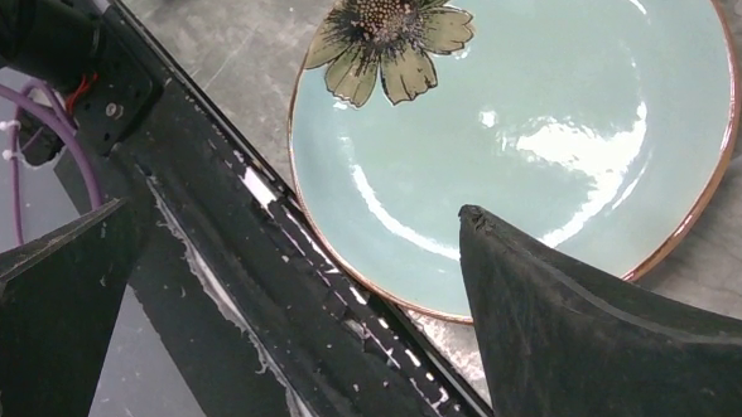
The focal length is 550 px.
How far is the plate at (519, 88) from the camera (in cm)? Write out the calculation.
Actual span ≈ 19.7 cm
Edge pixels: (292, 164), (732, 51)
Apparent span = sqrt((732 - 292)^2 + (164 - 51)^2) = 454 px
Depth = focal length * actual span / apparent span = 550 * 19.7 / 454 = 23.9 cm
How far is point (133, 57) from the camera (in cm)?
41.3
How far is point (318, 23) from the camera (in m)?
0.340
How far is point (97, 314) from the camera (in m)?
0.123
